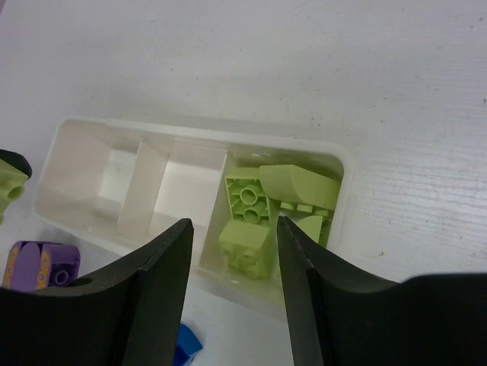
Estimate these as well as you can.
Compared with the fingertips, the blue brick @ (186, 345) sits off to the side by 4.0 centimetres left.
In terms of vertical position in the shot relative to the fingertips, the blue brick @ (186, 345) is further down.
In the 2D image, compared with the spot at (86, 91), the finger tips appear lower.
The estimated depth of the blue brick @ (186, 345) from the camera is 23.0 centimetres.
